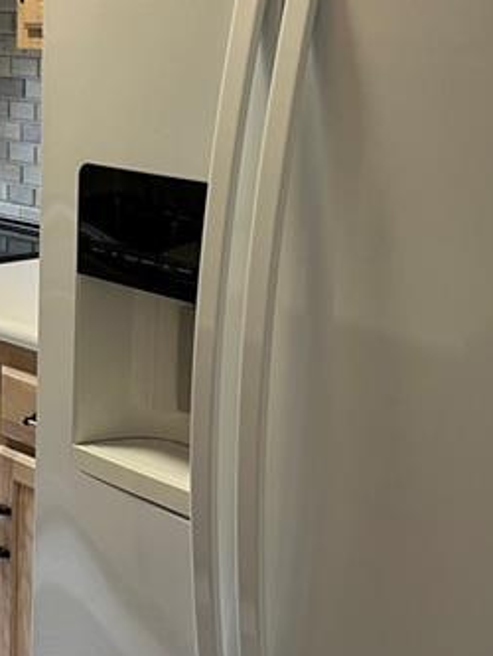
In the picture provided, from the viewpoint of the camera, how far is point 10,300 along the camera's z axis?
1.98 m

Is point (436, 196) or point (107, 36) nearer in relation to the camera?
point (436, 196)

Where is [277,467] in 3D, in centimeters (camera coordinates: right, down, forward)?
(3, 15, 121)

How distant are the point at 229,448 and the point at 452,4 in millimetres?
519

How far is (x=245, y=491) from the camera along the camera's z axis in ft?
3.88

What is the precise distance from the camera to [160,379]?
1.45 meters

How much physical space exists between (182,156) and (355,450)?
0.37m

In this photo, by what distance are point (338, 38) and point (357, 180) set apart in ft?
0.46

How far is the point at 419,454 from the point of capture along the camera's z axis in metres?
1.12

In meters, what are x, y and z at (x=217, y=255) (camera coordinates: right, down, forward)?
(-0.03, -0.08, 1.18)

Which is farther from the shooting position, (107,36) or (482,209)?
(107,36)

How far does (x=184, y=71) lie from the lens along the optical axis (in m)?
1.23

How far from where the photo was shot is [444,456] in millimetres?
1102

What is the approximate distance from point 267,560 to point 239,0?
0.59 m

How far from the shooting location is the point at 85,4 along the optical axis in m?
1.32

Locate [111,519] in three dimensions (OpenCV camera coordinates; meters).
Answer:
(-0.17, 0.24, 1.42)

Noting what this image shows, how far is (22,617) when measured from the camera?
1.92 metres

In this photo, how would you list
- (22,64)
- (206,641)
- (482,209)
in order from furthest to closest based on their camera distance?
1. (22,64)
2. (206,641)
3. (482,209)

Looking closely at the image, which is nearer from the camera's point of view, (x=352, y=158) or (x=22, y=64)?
(x=352, y=158)

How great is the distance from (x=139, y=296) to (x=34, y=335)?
1.34 feet

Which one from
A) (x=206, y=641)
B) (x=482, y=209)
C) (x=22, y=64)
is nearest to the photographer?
(x=482, y=209)

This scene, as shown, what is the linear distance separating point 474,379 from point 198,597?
1.37 ft

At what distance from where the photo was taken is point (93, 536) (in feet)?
4.77
